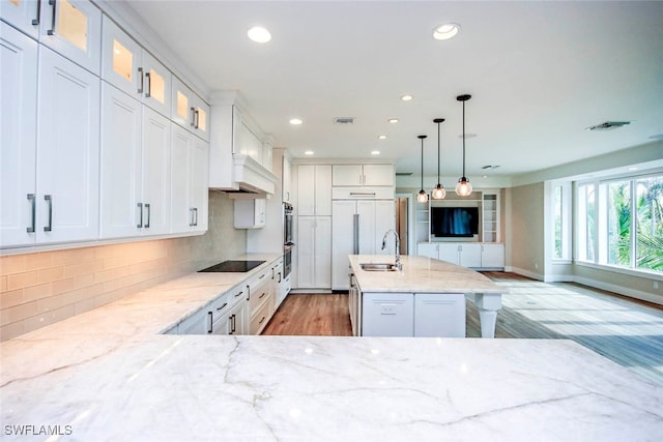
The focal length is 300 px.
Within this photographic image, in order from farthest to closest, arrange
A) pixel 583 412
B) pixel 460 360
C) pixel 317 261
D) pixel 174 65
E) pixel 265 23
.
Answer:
pixel 317 261 > pixel 174 65 > pixel 265 23 > pixel 460 360 > pixel 583 412

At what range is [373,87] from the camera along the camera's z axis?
8.70ft

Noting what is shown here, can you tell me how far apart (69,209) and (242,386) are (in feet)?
3.47

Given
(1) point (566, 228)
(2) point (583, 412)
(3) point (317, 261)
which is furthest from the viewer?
(1) point (566, 228)

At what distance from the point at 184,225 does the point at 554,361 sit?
7.66ft

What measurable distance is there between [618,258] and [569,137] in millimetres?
3351

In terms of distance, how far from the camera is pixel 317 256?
562cm

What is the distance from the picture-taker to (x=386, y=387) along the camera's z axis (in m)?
0.91

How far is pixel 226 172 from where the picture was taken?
2775mm

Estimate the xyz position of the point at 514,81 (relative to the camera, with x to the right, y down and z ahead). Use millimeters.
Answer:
(1541, -1179, 2533)

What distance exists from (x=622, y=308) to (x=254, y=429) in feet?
20.5

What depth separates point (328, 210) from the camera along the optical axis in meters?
5.64

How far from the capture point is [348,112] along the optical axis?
3.26 m

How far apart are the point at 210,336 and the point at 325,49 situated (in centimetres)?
191

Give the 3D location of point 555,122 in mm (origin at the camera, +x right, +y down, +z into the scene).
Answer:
(2690, -1180, 3605)

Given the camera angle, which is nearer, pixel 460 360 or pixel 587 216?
pixel 460 360

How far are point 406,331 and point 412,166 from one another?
4.73m

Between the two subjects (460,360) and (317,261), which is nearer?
(460,360)

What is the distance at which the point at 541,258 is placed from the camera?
22.7ft

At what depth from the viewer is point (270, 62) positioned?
225cm

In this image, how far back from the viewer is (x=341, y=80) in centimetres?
252

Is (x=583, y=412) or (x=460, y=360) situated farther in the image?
(x=460, y=360)

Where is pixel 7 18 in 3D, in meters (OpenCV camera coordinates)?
(-1.08, -0.68, 1.00)
